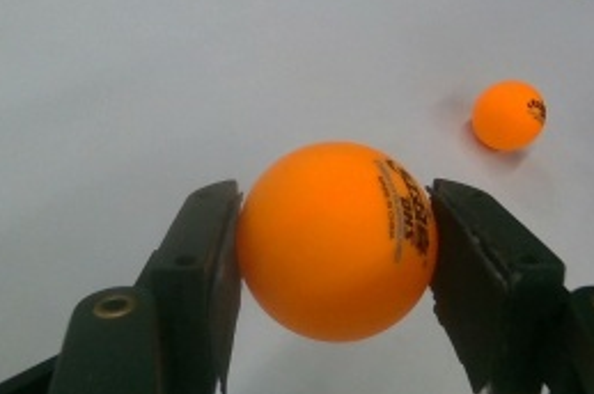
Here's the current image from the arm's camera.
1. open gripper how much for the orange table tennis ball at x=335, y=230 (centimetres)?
3.3 cm.
